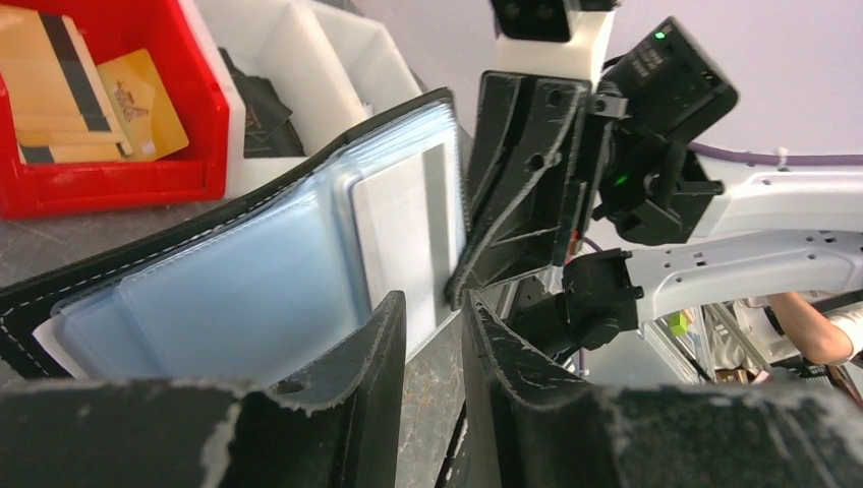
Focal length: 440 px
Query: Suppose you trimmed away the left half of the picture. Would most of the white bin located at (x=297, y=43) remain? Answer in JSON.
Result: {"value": "no"}
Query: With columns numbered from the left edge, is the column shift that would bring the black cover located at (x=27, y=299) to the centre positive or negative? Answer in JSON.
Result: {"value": "positive"}
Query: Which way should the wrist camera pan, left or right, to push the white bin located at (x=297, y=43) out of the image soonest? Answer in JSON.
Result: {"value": "right"}
